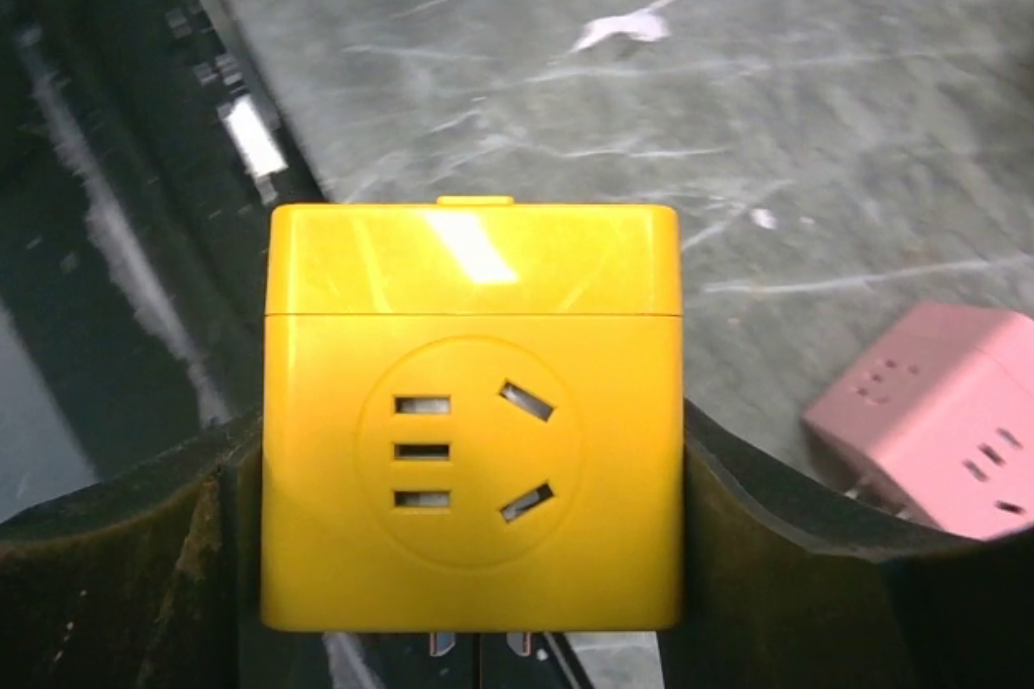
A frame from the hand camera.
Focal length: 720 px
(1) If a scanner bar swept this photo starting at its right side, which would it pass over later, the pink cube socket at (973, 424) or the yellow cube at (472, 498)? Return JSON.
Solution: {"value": "the yellow cube"}
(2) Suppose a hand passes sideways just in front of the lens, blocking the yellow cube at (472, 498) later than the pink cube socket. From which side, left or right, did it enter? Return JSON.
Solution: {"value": "right"}
